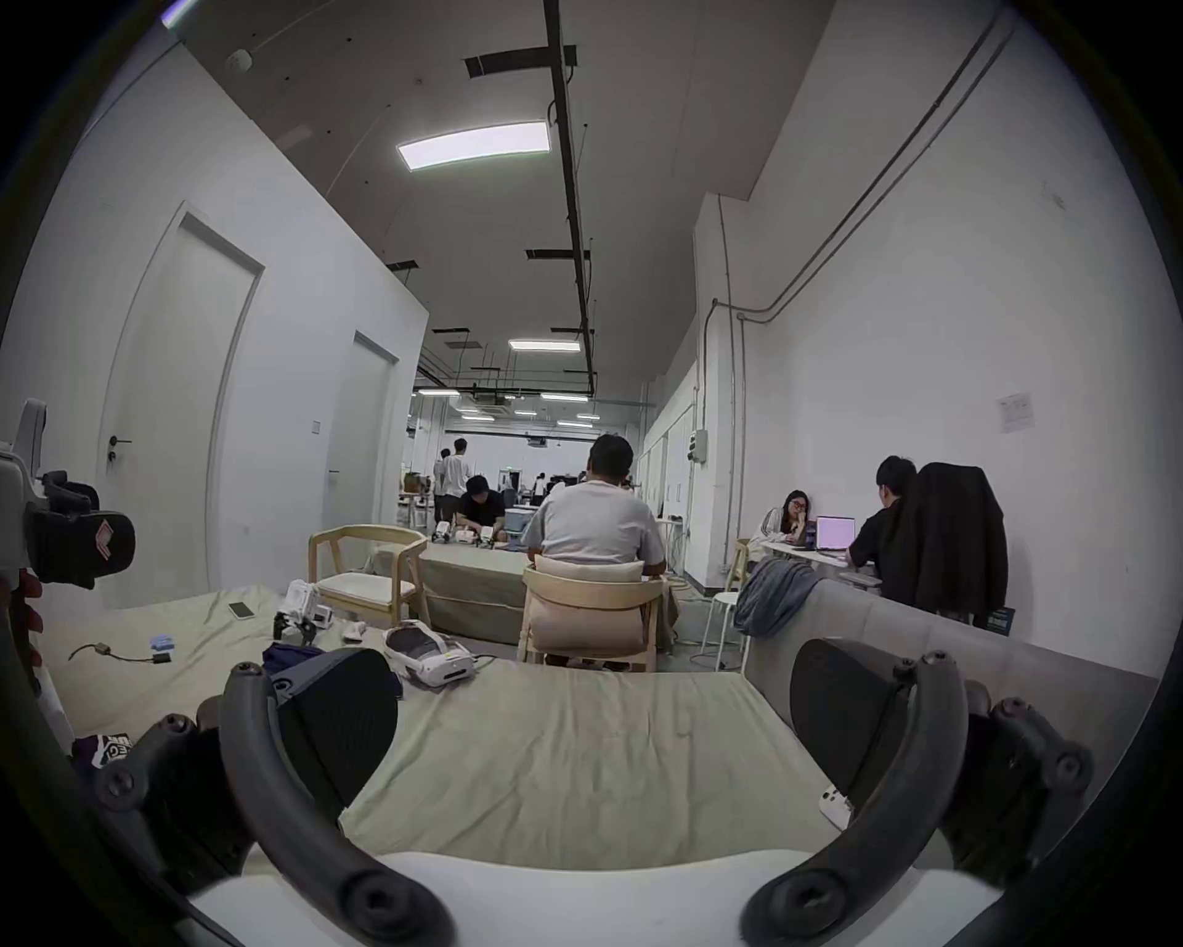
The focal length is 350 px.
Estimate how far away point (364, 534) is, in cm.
171.8
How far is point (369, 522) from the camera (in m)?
3.219
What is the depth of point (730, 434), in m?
3.621
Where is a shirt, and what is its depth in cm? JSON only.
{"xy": [593, 524], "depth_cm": 130.9}
